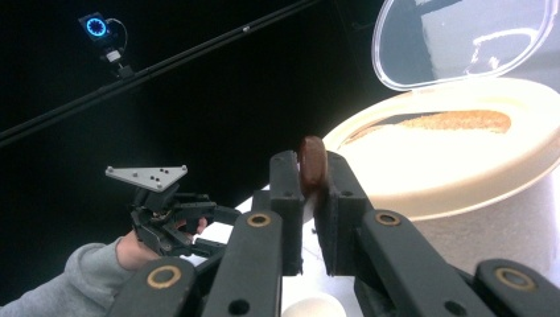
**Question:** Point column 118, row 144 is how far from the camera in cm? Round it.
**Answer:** 105 centimeters.

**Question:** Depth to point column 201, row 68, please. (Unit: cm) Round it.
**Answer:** 115 centimeters.

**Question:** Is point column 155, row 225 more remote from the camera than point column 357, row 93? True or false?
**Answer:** False.

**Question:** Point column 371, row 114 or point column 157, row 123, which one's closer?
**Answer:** Point column 371, row 114.

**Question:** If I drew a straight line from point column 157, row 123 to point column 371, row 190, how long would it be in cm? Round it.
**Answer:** 106 centimeters.

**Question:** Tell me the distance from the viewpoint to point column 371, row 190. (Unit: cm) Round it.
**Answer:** 20 centimeters.

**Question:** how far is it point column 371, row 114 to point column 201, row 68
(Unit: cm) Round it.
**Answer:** 97 centimeters.

